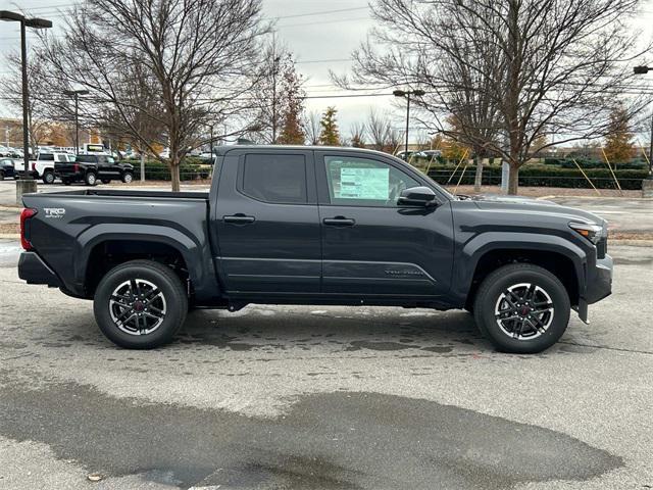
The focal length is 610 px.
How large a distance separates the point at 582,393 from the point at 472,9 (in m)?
9.94

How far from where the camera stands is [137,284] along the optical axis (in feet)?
18.1

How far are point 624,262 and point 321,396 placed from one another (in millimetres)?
8441

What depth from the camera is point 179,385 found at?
4676 millimetres

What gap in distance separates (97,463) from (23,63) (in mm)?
15932

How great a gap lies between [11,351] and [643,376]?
5.44 meters

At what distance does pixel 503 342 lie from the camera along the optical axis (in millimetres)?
5441

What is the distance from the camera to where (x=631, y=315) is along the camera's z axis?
6.98m

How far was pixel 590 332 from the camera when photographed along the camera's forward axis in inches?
248

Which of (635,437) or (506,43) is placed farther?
(506,43)

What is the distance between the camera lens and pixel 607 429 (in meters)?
3.91

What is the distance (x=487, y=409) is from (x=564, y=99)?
9569mm

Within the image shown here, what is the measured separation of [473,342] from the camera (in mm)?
5914

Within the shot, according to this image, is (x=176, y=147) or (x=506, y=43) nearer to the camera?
(x=506, y=43)

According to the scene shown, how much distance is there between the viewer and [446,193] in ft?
18.2

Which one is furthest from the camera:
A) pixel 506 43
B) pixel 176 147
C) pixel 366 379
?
pixel 176 147

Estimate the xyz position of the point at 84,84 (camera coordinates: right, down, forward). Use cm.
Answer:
(-540, -358, 1360)

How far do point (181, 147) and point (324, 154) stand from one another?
10208mm

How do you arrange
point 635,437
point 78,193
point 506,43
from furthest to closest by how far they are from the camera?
point 506,43 → point 78,193 → point 635,437

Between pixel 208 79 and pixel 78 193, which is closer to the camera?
pixel 78 193

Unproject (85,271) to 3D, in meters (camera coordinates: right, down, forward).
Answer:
(-2.17, 0.23, 5.49)

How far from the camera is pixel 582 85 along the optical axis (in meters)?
11.9

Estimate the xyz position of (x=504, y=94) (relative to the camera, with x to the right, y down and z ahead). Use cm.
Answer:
(371, -314, 1272)
